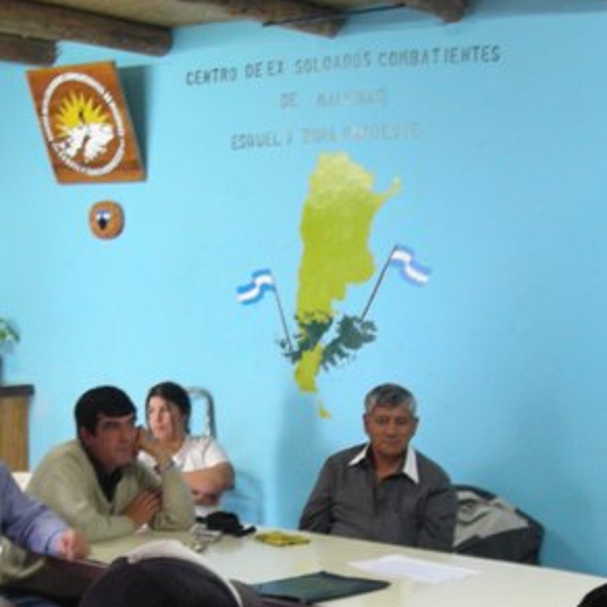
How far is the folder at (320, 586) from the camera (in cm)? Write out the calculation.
Edges: (252, 587), (388, 583)
Actual size ~ 37.2 cm
Size in pixels = sqrt((388 - 252)**2 + (587 - 583)**2) = 136 px
Focal length ~ 1460 px
Depth = focal length * actual size / size in pixels = 1460 * 37.2 / 136 = 399.4 cm
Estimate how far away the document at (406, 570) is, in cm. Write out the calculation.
Edges: (353, 563), (474, 574)
Actual size ~ 36.0 cm
Size in pixels = sqrt((474 - 353)**2 + (574 - 563)**2) = 121 px
Depth = focal length * actual size / size in pixels = 1460 * 36.0 / 121 = 434.4 cm
